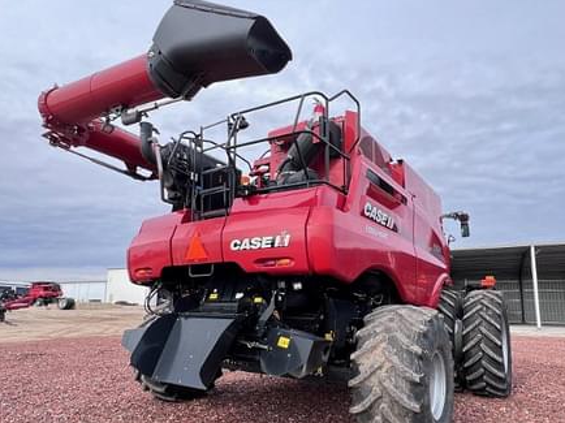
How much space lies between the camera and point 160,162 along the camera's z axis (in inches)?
153

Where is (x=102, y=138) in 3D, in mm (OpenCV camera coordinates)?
(-2068, -824, 5036)

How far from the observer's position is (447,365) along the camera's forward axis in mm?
3439

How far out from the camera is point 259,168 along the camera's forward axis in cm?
524

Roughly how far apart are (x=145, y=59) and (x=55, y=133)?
1.48 metres

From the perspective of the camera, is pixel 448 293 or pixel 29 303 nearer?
pixel 448 293

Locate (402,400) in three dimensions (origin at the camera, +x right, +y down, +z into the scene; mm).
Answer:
(776, 1217, 2663)

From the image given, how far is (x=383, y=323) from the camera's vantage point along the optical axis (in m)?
3.01

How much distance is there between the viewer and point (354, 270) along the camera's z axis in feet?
10.4

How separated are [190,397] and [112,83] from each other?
10.6 feet

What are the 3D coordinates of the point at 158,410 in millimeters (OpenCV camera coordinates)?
(-1185, 1898, 3954)

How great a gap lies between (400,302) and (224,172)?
2.08 metres

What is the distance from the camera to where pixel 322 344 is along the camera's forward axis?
10.0ft

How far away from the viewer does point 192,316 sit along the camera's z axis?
3597mm

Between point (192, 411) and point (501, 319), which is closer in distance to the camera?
point (192, 411)

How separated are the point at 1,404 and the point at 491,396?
17.4 ft

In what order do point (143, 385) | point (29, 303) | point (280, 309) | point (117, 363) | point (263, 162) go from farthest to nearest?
point (29, 303) > point (117, 363) > point (263, 162) > point (143, 385) > point (280, 309)

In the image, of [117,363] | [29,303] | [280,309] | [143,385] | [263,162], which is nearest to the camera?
[280,309]

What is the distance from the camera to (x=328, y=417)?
377 centimetres

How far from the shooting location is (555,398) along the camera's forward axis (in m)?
4.77

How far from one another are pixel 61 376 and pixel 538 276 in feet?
99.6

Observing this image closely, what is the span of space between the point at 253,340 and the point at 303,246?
3.21 feet

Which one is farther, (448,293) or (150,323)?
(448,293)
